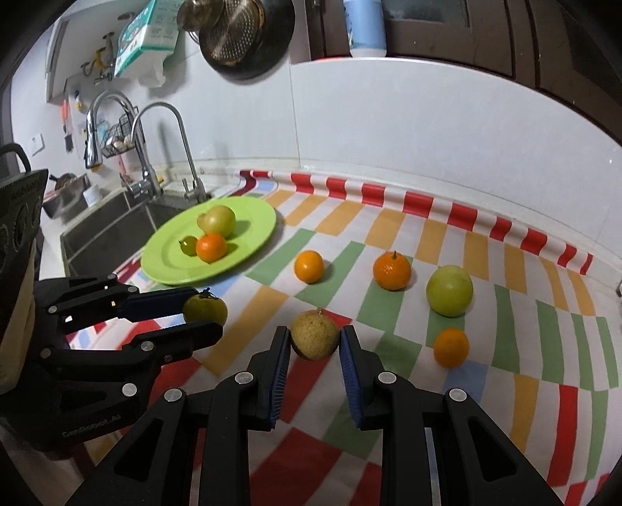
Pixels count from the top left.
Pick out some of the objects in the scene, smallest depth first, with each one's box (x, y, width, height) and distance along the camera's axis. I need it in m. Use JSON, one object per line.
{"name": "orange fruit", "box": [433, 328, 37, 41], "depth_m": 0.160}
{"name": "green apple", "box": [426, 265, 47, 52], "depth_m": 0.193}
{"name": "orange fruit", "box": [373, 251, 39, 40], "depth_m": 0.226}
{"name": "orange fruit", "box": [294, 250, 30, 34], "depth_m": 0.245}
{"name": "orange fruit", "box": [196, 234, 32, 29], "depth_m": 0.274}
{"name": "small green fruit", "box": [179, 235, 18, 22], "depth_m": 0.297}
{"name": "green plate", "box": [141, 197, 135, 88], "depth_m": 0.299}
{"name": "green apple", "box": [197, 205, 39, 34], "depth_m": 0.305}
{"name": "chrome faucet", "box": [131, 102, 77, 101], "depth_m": 0.474}

